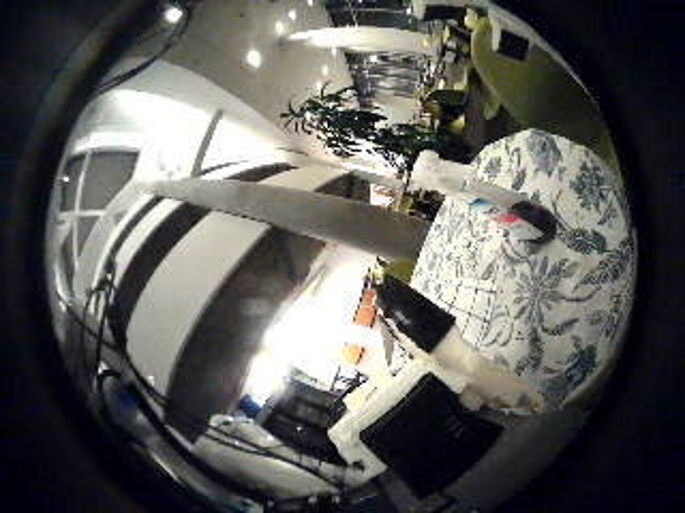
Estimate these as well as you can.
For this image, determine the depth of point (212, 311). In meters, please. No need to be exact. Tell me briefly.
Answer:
Maybe 1.4 m.
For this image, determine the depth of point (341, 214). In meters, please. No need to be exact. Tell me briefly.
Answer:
Maybe 1.8 m.
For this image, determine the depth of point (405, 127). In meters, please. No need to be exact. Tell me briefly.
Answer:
Maybe 1.3 m.
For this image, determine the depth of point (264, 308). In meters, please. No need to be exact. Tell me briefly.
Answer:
Maybe 2.4 m.
